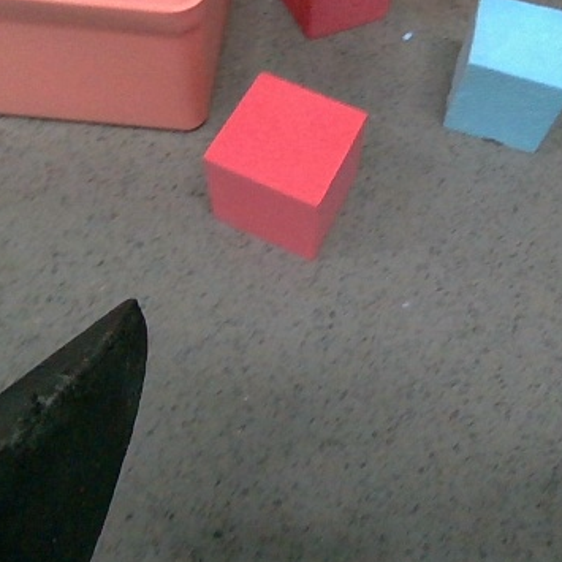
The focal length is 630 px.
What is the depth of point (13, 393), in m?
0.08
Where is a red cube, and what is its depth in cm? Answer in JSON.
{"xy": [282, 155], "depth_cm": 29.2}
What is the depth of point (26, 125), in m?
0.35
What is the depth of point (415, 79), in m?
0.41
